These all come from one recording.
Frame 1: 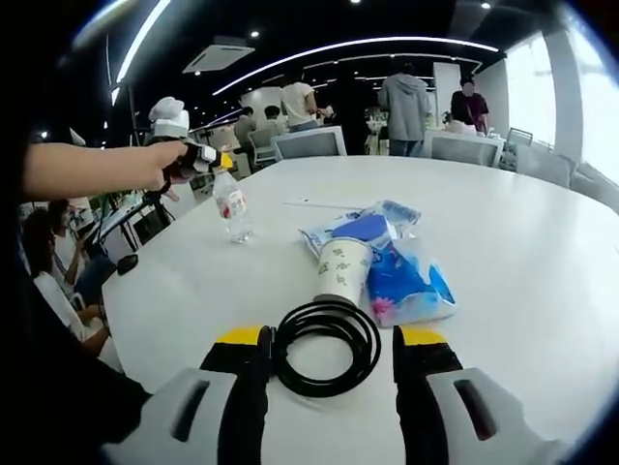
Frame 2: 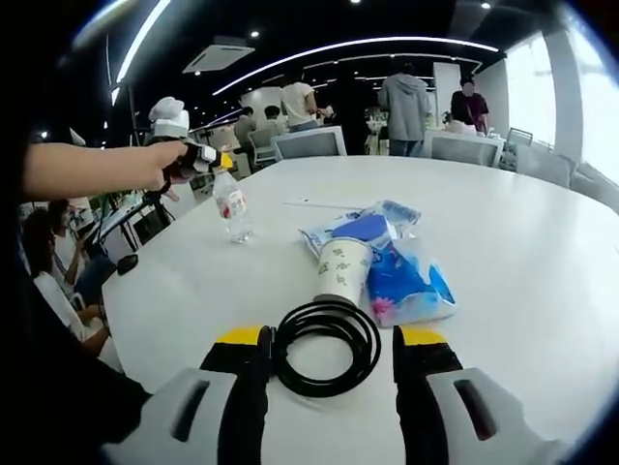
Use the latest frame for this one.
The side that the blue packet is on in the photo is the right.
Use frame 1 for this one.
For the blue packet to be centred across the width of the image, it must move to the left.
